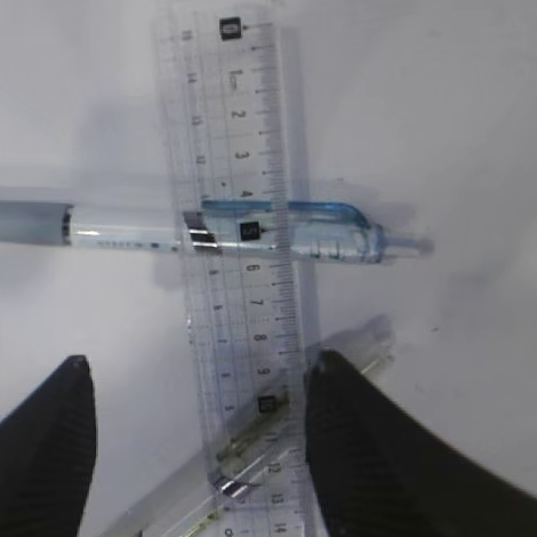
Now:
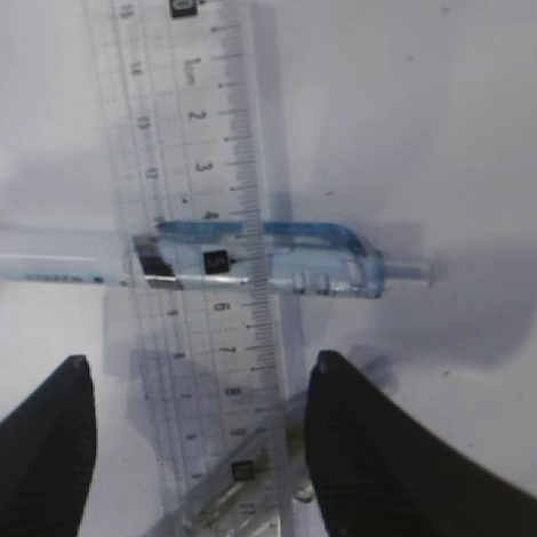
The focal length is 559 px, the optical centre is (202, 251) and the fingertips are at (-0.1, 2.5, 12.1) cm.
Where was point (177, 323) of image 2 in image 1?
[217, 281]
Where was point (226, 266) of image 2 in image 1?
[257, 235]
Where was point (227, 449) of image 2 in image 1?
[255, 386]
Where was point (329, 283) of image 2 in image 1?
[340, 250]
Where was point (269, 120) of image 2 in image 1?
[293, 116]
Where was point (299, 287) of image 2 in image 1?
[315, 253]
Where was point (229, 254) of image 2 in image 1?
[260, 224]
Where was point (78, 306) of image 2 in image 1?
[137, 267]
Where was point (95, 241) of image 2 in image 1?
[153, 215]
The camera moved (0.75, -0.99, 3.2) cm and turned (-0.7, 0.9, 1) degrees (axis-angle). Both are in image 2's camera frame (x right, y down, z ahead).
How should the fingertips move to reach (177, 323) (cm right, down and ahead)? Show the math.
Match in image 1: (217, 281)
Lens distortion: small
With the camera's turn undone = (217, 281) rotated by (0.7, -0.9, -1) degrees = (209, 274)
Parallax in y = 274 − 323 = -49 px
Pixels from centre = 274 − 251 = 23 px
Depth = (focal length × move down − pixels from centre × move ahead) ÷ parallax = (559 × (-0.99) − 23 × 3.2) ÷ (-49) = (-553.41 − 73.6) ÷ (-49) = -627.01 ÷ (-49) = 12.8 cm
Right of the camera = (x − centre x) × depth ÷ focal length = (177 − 202) × 12.8 ÷ 559 = -0.6 cm
Down from the camera = (y − centre y) × depth ÷ focal length = (323 − 251) × 12.8 ÷ 559 = 1.6 cm
From the fingertips = (right, down, depth) − fingertips = (-0.6, 1.6, 12.8) − (-0.1, 2.5, 12.1) = (-0.5, -0.9, 0.7) cm
Between the fingers? maybe
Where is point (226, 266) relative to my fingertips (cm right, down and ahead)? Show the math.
Match in image 1: (257, 235)
Lens distortion: small
With the camera's turn undone = (257, 235) rotated by (0.7, -0.9, -1) degrees = (248, 227)
Parallax in y = 227 − 266 = -39 px
Pixels from centre = 227 − 251 = -24 px
Depth = (focal length × move down − pixels from centre × move ahead) ÷ parallax = (559 × (-0.99) − (-24) × 3.2) ÷ (-39) = (-553.41 − (-76.8)) ÷ (-39) = -476.61 ÷ (-39) = 12.2 cm
Right of the camera = (x − centre x) × depth ÷ focal length = (226 − 202) × 12.2 ÷ 559 = 0.5 cm
Down from the camera = (y − centre y) × depth ÷ focal length = (266 − 251) × 12.2 ÷ 559 = 0.3 cm
From the fingertips = (right, down, depth) − fingertips = (0.5, 0.3, 12.2) − (-0.1, 2.5, 12.1) = (0.6, -2.2, 0.1) cm
Between the fingers? no
